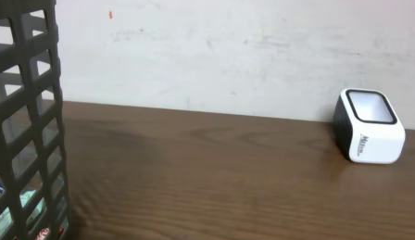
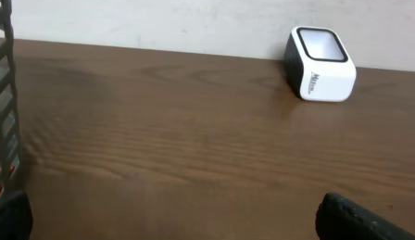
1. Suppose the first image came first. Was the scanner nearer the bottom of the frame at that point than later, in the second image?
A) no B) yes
B
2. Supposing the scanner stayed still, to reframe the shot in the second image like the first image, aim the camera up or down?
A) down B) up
B
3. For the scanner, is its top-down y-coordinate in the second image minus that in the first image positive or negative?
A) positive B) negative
B
